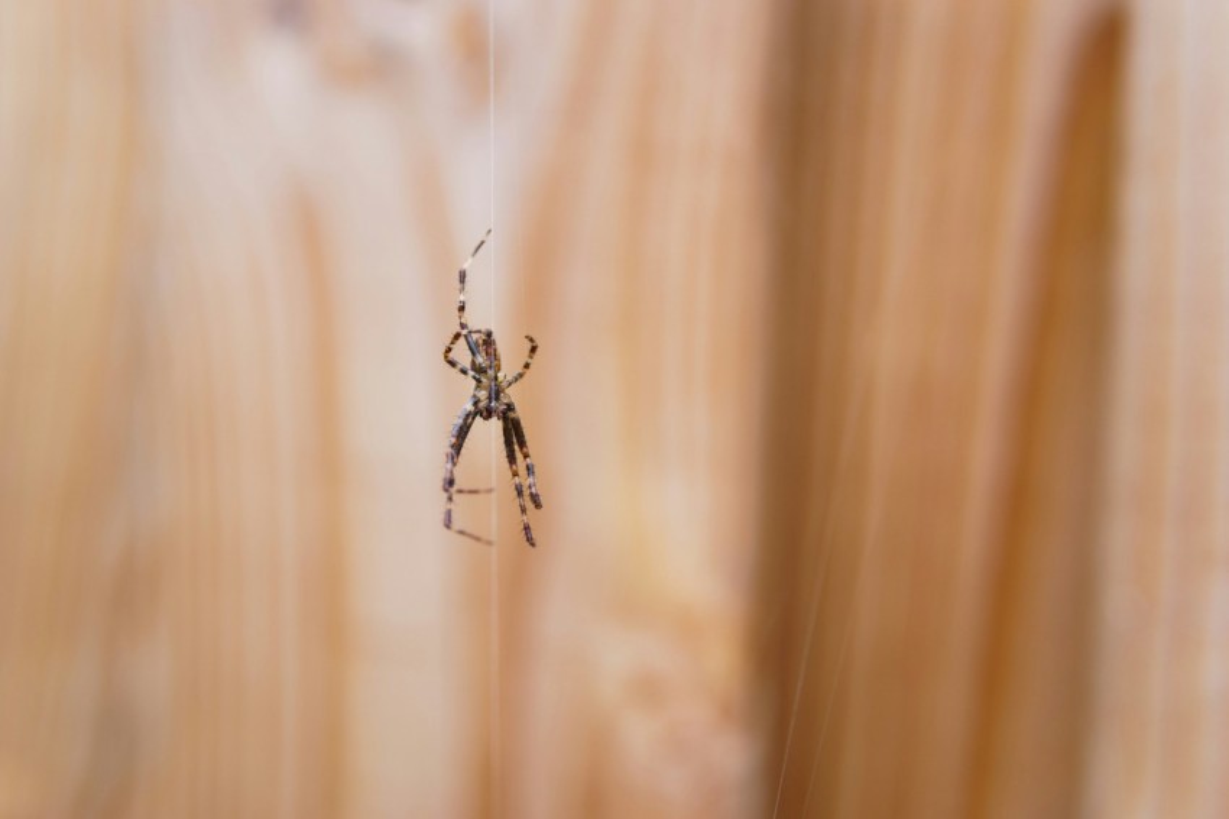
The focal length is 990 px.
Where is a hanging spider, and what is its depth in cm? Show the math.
Position in the image: (487, 407)
Endpoints: (487, 230), (490, 543)
Span in pixels = √((490 - 487)² + (543 - 230)²) = 313 px
Actual span ≈ 2.5 cm
Depth = focal length · actual span / span in pixels = 990 · 2.5 / 313 = 7.9 cm
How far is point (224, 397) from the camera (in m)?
0.068
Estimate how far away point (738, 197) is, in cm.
6.4
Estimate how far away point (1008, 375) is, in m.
0.061
